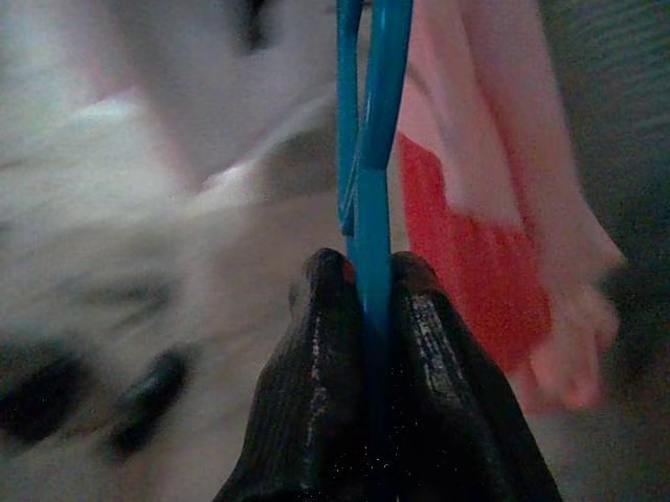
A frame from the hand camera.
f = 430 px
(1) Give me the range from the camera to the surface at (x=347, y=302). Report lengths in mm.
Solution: 71 mm
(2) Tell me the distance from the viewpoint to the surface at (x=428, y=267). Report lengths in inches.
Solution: 3.3 in
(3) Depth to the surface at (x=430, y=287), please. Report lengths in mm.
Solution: 74 mm
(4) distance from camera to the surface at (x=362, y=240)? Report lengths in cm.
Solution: 7.7 cm
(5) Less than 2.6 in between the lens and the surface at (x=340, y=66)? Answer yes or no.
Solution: no
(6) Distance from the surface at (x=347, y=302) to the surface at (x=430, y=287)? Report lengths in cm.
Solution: 1.5 cm
